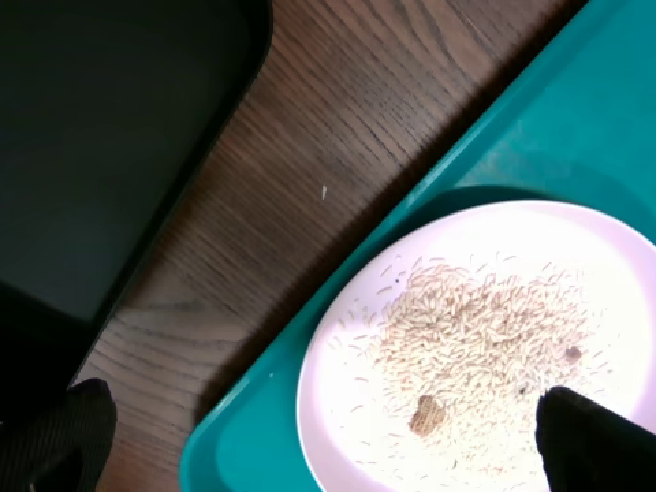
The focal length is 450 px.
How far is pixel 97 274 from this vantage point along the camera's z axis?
19.2 cm

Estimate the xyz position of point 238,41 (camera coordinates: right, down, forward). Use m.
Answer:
(-0.035, -0.079, 0.171)

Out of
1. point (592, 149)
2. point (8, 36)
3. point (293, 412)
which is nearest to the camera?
point (8, 36)

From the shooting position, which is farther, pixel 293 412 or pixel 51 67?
pixel 293 412

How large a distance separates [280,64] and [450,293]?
0.390ft

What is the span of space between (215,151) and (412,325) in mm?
113

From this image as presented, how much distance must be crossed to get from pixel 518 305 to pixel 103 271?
184mm

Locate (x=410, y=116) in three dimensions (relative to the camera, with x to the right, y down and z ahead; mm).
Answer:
(34, -54, 185)

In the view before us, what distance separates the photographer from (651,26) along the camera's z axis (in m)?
0.180

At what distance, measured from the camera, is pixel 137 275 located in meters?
0.196

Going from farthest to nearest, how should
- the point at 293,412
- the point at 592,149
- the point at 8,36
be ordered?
the point at 293,412 → the point at 592,149 → the point at 8,36

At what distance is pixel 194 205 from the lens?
7.45 inches

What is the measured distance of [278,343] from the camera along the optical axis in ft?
0.641

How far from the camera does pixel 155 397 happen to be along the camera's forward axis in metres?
0.215

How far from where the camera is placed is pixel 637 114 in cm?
19.0

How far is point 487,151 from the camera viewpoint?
0.619 feet

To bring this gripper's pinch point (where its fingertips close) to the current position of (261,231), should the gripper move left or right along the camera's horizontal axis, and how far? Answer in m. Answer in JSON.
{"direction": "left", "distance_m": 0.028}

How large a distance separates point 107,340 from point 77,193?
0.228 feet

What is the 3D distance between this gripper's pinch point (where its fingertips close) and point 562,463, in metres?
0.048

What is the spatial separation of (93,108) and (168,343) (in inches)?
4.19

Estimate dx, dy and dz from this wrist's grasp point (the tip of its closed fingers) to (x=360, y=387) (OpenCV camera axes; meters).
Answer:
(0.015, 0.031, 0.108)

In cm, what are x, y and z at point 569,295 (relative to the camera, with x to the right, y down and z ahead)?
(10.9, 2.3, 20.0)

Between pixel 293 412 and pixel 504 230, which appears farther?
pixel 293 412

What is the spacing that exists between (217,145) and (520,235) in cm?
13.3

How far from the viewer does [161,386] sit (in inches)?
8.39

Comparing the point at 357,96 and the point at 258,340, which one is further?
the point at 258,340

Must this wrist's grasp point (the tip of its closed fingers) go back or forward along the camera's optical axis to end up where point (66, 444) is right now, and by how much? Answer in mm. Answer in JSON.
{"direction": "back", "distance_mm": 17}
